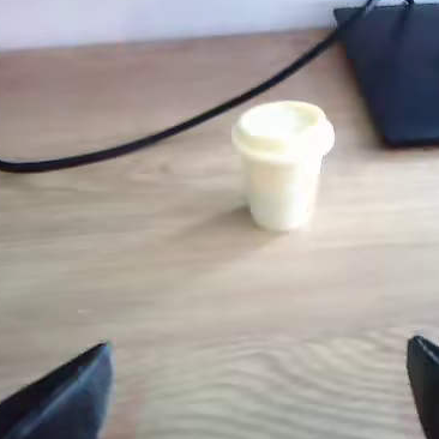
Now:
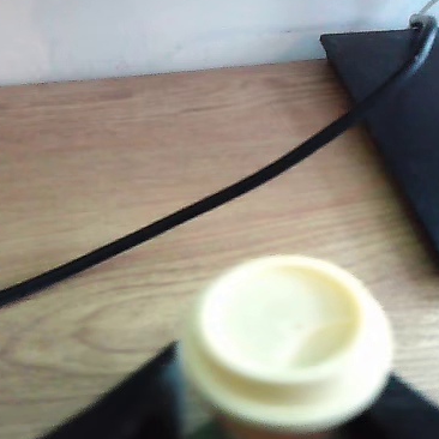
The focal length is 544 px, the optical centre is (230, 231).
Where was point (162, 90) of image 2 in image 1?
[214, 46]
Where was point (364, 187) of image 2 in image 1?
[347, 103]
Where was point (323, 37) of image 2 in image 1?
[335, 10]
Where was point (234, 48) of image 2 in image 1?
[268, 18]
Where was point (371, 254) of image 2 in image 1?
[343, 137]
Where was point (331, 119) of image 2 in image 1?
[333, 64]
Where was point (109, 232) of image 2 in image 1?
[178, 123]
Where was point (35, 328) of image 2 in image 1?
[137, 165]
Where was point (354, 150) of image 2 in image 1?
[345, 82]
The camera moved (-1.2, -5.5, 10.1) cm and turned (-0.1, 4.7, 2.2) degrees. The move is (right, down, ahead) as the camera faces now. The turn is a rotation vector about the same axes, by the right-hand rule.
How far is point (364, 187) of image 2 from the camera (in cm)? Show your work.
Same point in image 1: (347, 103)
Lens distortion: small
With the camera's turn undone = (347, 103) rotated by (0.1, -4.7, -2.2) degrees = (296, 100)
Disparity in y = 100 - 187 = -87 px
Pixels from centre = 100 - 231 = -131 px
Depth = (focal length · move down - pixels from centre · move ahead) / disparity = (544 · (-5.5) - (-131) · 10.1) / (-87) = (-2992 - (-1323.1)) / (-87) = -1668.9 / (-87) = 19.2 cm
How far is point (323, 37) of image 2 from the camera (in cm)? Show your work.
Same point in image 1: (335, 10)
Lens distortion: small
With the camera's turn undone = (335, 10) rotated by (0.1, -4.7, -2.2) degrees = (281, 9)
Disparity in x = 281 - 323 = -42 px
Pixels from centre = 281 - 230 = 51 px
Depth = (focal length · move right - pixels from centre · move ahead) / disparity = (544 · (-1.2) - 51 · 10.1) / (-42) = (-652.8 - 515.1) / (-42) = -1167.9 / (-42) = 27.8 cm
